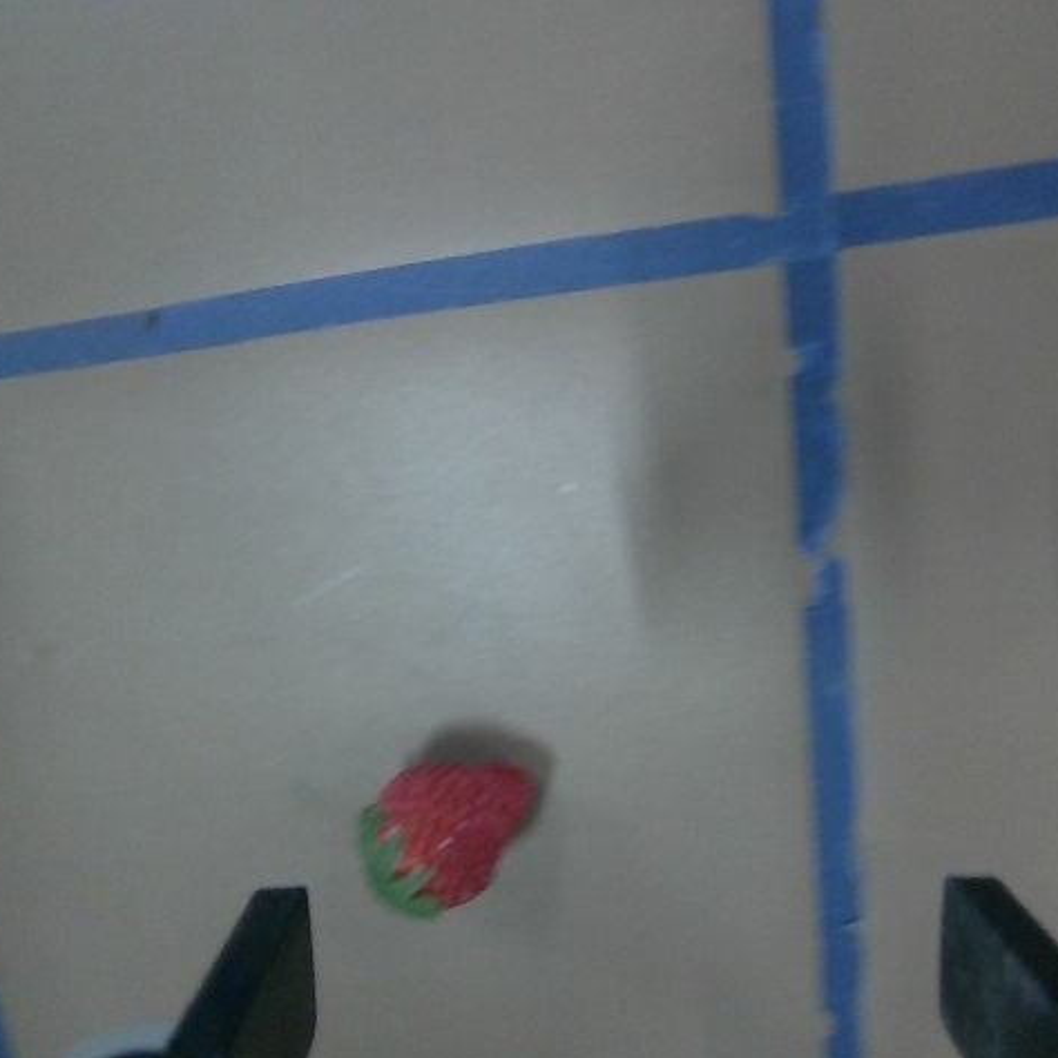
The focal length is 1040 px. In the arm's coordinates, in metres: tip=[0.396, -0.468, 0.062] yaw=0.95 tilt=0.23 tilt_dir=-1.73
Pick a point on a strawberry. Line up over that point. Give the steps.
Strawberry: pixel (436, 833)
Spot straight below the gripper: (663, 739)
Error right in the picture ≈ -0.048 m
Error up in the picture ≈ -0.019 m
Picture right, in the arm's axes = (cos(yaw), sin(yaw)) = (cos(0.95), sin(0.95)) = (0.582, 0.813)
Picture up, in the arm's axes = (-sin(yaw), cos(yaw)) = (-0.813, 0.582)
Move = error right · picture right + error up · picture up = -0.048 · (0.582, 0.813) + (-0.019) · (-0.813, 0.582) = (-0.012, -0.050) m
Target = tip + move = (0.396, -0.468) + (-0.012, -0.050) = (0.384, -0.518) m
Length of the move = √((-0.012)² + (-0.050)²) = 0.051 m
Already lined up (within 0.02 m)? 0.051 ≥ 0.02, so no
